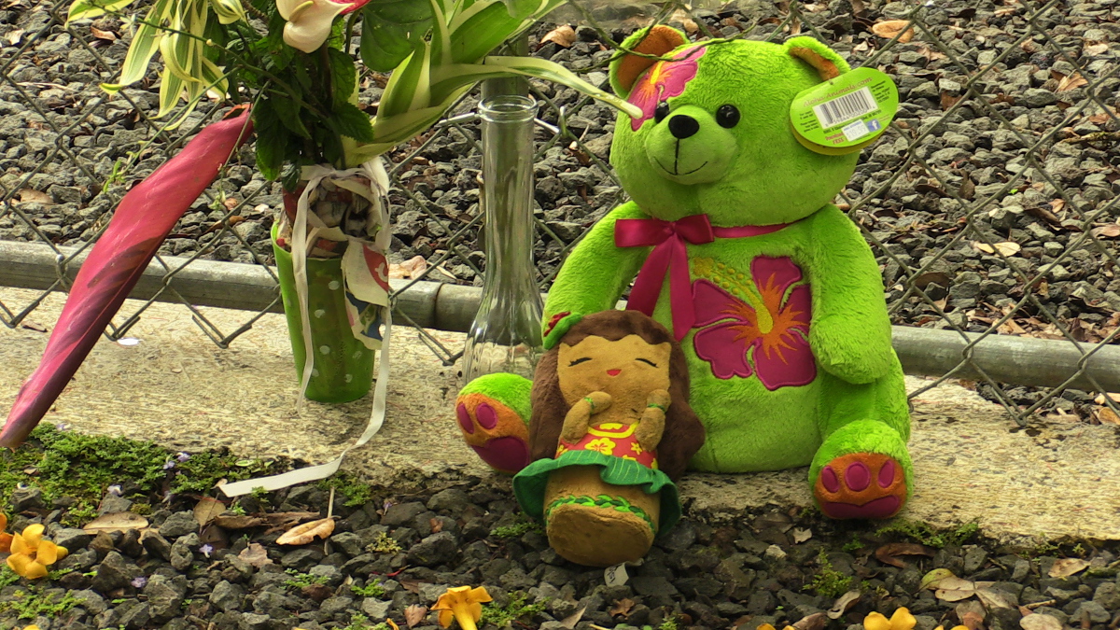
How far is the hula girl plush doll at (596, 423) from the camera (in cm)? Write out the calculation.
Edge pixels: (608, 310), (608, 566)
True size ≈ 14.3 cm
Size in the image = 566 - 310 = 256 px
Focal length ≈ 3150 px
Distance = focal length * true size / size in the image = 3150 * 14.3 / 256 = 176.0 cm
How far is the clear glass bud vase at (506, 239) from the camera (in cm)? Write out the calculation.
Edge pixels: (519, 96), (501, 371)
True size ≈ 16.5 cm
Size in the image = sqrt((519 - 501)^2 + (371 - 96)^2) = 276 px
Distance = focal length * true size / size in the image = 3150 * 16.5 / 276 = 188.3 cm
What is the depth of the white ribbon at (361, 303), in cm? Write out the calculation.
Edge pixels: (367, 160), (297, 483)
True size ≈ 19.4 cm
Size in the image = sqrt((367 - 297)^2 + (483 - 160)^2) = 330 px
Distance = focal length * true size / size in the image = 3150 * 19.4 / 330 = 185.2 cm
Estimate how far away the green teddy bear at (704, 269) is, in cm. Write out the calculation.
Edge pixels: (818, 40), (821, 511)
True size ≈ 27.0 cm
Size in the image = sqrt((821 - 818)^2 + (511 - 40)^2) = 471 px
Distance = focal length * true size / size in the image = 3150 * 27.0 / 471 = 180.6 cm
